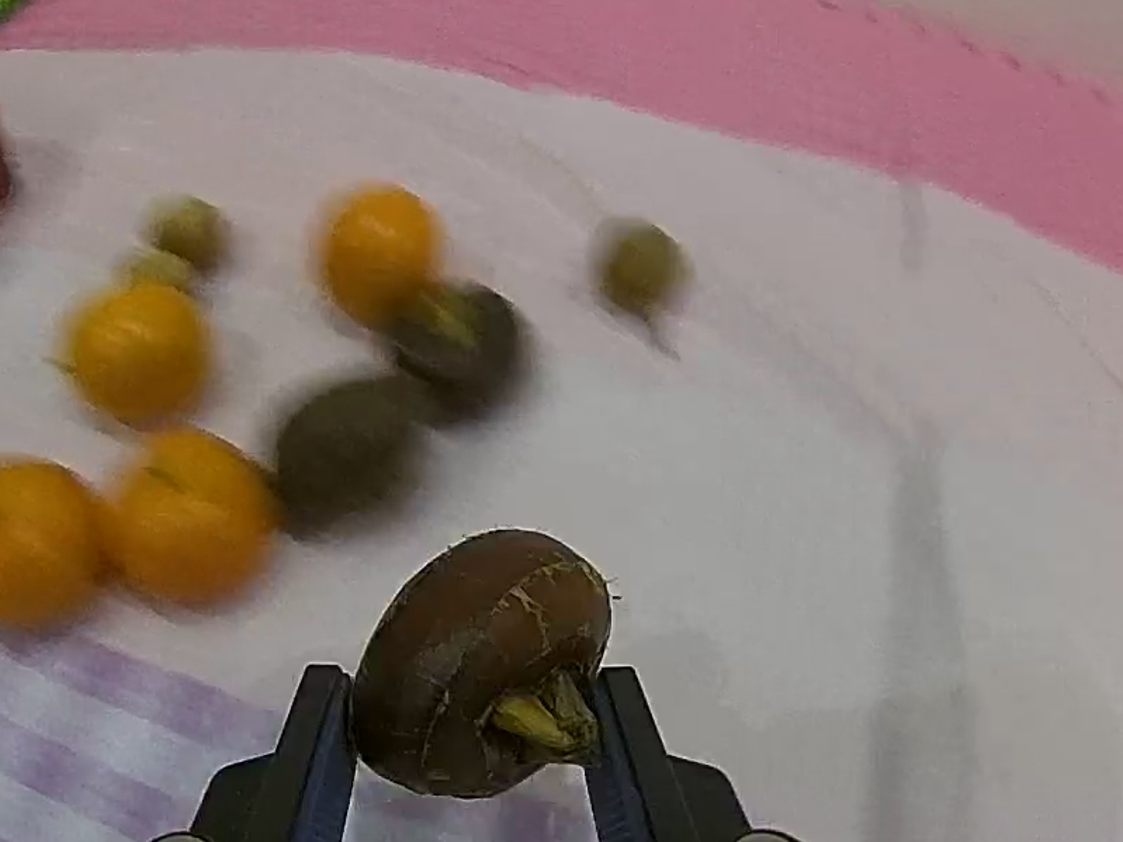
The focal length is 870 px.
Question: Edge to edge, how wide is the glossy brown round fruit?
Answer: The estimated width of the glossy brown round fruit is 3.0 cm.

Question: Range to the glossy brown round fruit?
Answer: The picture puts the glossy brown round fruit at a depth of 10.3 cm.

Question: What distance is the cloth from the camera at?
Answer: The picture puts the cloth at a depth of 20.3 cm.

